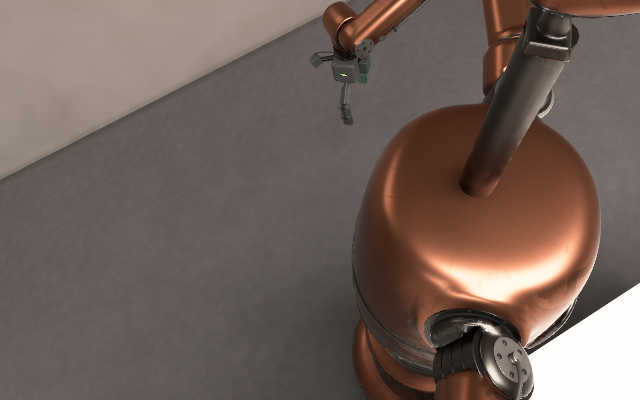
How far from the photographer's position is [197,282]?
2053 mm

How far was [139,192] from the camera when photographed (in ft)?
7.768

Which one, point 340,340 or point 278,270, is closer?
point 340,340

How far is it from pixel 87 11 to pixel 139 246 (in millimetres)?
1105

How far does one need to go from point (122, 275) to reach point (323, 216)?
0.944 metres

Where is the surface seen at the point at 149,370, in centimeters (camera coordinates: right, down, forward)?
(-67.9, 67.9, 188.8)

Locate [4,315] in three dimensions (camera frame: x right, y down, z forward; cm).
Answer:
(-142.1, 52.0, 213.4)

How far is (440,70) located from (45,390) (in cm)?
231.1

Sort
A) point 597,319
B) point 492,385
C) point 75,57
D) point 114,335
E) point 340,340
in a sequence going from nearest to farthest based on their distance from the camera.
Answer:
point 492,385 → point 597,319 → point 340,340 → point 114,335 → point 75,57

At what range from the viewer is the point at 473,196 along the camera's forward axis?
68.8 centimetres

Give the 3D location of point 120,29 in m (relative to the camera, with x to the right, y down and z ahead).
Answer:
(-0.971, -0.830, 2.308)

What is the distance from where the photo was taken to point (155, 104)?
8.785ft

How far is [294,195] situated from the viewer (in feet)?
7.215

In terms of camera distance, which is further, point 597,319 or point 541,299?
point 597,319

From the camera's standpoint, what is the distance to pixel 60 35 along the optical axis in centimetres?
219.4

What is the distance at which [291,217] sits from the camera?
84.27 inches

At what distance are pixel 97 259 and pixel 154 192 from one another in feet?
1.336

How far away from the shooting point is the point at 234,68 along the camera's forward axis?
271.9 cm

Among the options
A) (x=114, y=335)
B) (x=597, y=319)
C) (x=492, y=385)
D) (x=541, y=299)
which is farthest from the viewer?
(x=114, y=335)

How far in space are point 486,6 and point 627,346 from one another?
73.8 centimetres

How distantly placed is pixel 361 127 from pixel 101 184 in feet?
4.466

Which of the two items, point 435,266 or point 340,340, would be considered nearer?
point 435,266

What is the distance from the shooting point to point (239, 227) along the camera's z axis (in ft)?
7.089
